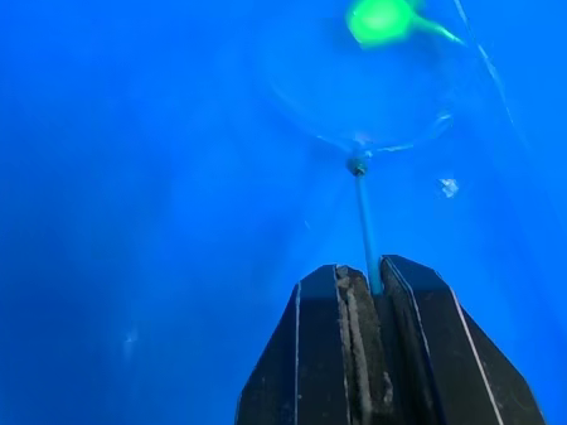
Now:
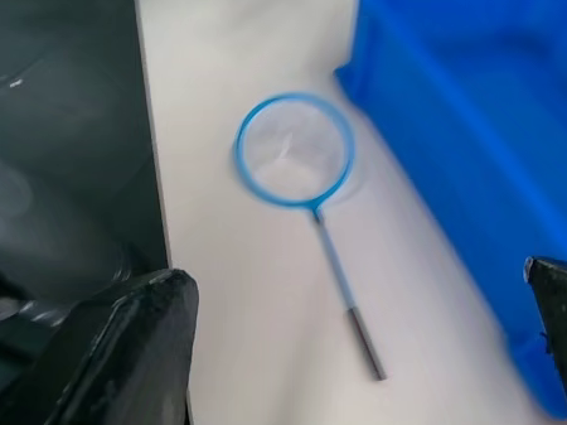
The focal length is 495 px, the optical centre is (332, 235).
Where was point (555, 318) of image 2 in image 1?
on the gripper
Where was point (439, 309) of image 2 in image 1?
out of view
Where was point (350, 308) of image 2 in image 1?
out of view
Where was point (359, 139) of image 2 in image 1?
out of view
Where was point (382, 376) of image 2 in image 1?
out of view
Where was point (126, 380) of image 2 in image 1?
on the gripper
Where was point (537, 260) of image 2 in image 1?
on the gripper
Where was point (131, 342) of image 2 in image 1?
on the gripper
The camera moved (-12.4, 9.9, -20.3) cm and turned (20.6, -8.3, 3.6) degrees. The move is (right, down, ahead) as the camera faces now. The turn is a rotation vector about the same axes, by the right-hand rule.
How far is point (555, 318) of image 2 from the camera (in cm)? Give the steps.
In image 1: it moves with the camera, so can't triangulate
Depth ≈ 8.9 cm
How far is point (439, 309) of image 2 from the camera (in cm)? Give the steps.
In image 1: out of view, so can't triangulate
Depth ≈ 27.0 cm
